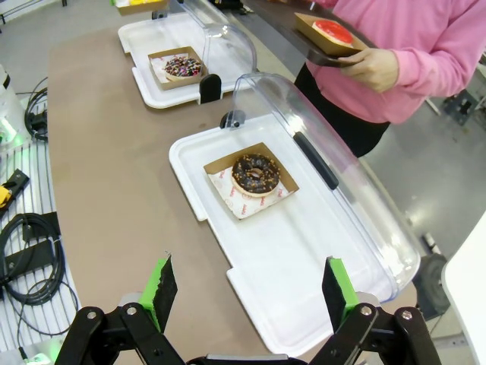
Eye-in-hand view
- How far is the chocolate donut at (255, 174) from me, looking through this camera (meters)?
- 0.526 m.
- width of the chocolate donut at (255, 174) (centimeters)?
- 9.1 cm.
